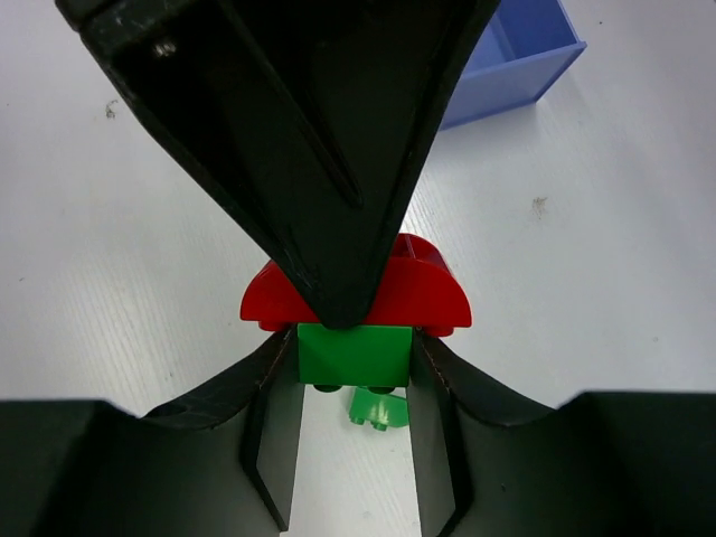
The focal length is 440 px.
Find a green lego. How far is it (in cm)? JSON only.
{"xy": [364, 355], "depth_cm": 12.4}
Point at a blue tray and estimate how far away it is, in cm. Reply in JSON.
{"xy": [528, 45], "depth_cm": 36.0}
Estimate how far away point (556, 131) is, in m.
0.377
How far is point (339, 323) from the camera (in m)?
0.118
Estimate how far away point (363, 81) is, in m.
0.075
